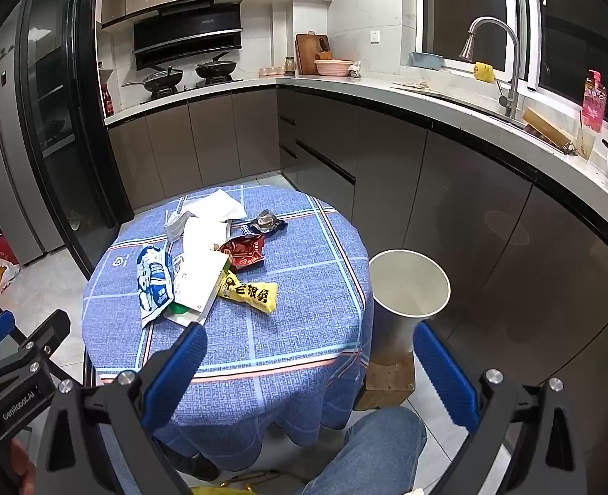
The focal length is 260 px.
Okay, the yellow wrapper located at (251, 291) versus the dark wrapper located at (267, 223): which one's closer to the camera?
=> It looks like the yellow wrapper is nearer.
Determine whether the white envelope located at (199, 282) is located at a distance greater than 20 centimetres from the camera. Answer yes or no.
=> Yes
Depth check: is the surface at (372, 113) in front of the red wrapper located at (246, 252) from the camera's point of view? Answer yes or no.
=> No
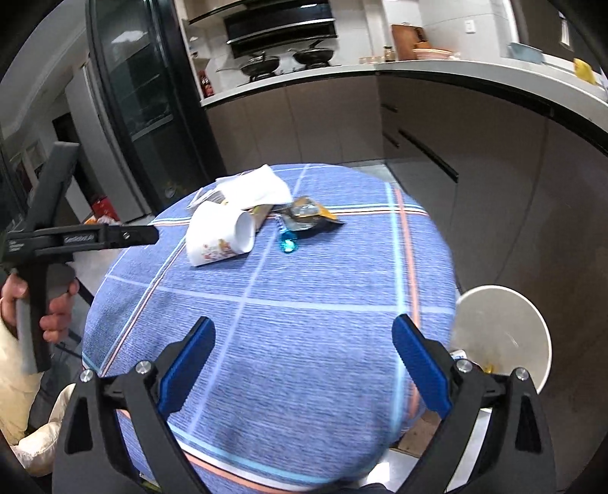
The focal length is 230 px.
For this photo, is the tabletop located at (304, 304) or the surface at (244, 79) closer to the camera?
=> The tabletop located at (304, 304) is closer.
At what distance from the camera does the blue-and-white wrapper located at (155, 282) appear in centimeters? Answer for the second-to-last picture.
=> The blue-and-white wrapper located at (155, 282) sits about 33.1 centimetres away.
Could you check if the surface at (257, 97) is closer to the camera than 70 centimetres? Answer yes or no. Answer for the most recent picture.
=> No
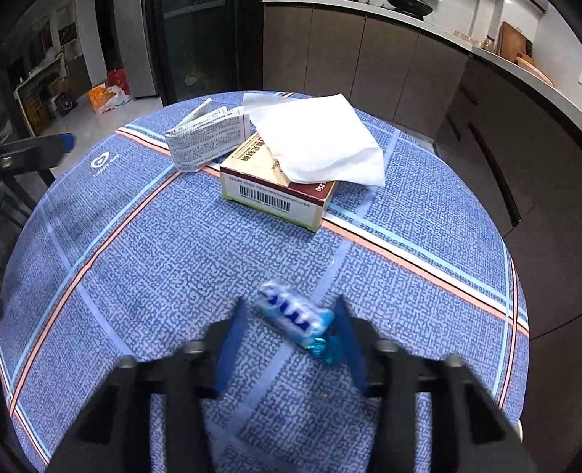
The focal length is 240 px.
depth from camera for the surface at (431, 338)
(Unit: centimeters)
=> I'd say 11.9 centimetres.
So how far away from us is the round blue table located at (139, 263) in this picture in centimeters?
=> The round blue table located at (139, 263) sits about 14.0 centimetres away.
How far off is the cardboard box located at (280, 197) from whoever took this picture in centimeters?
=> The cardboard box located at (280, 197) sits about 14.5 centimetres away.
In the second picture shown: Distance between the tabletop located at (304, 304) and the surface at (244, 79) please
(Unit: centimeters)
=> They're about 222.5 centimetres apart.
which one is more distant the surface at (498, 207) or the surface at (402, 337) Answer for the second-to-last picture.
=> The surface at (498, 207) is the farther one.
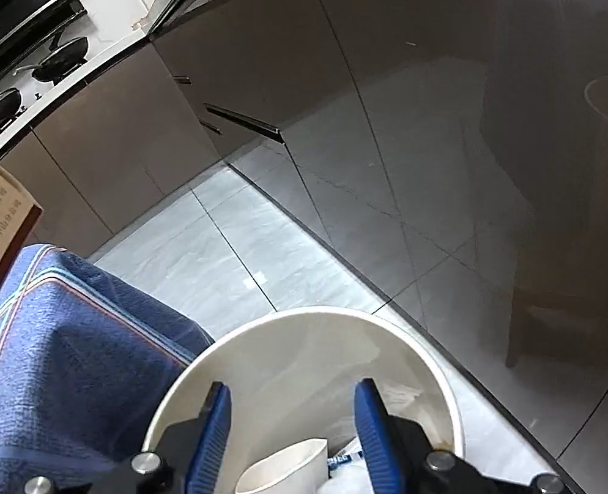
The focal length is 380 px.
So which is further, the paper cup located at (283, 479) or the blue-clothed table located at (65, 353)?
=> The paper cup sits farther back.
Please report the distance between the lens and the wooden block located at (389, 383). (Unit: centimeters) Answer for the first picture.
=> 56.8 centimetres.
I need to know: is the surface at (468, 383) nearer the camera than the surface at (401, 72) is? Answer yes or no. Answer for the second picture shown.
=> Yes
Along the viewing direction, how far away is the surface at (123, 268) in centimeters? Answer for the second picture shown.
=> It's 33.4 centimetres away.
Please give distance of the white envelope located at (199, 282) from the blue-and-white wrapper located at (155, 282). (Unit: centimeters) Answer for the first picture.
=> Straight line: 6.9 centimetres.
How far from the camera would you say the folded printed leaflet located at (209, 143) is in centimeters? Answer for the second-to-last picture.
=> Somewhere near 17.6 centimetres.
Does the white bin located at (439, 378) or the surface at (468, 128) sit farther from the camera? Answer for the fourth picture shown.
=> I'd go with the surface at (468, 128).
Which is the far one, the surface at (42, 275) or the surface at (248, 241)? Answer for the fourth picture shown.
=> I think the surface at (248, 241).
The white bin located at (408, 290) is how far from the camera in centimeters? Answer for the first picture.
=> About 62.9 centimetres from the camera.
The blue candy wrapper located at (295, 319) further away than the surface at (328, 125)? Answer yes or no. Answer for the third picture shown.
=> No
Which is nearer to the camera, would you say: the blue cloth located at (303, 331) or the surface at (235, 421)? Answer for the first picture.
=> The surface at (235, 421), it seems.
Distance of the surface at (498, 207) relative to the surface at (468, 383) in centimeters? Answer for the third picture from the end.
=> Approximately 63.8 centimetres.
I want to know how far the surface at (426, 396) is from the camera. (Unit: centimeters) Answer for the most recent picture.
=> That's 20.4 centimetres.
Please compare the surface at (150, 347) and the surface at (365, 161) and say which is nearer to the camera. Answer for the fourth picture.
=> Looks like the surface at (150, 347).
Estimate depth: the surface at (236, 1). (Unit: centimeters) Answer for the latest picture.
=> Roughly 47.1 centimetres from the viewpoint.
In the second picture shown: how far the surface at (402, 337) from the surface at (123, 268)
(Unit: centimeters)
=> Around 44.6 centimetres, point to point.
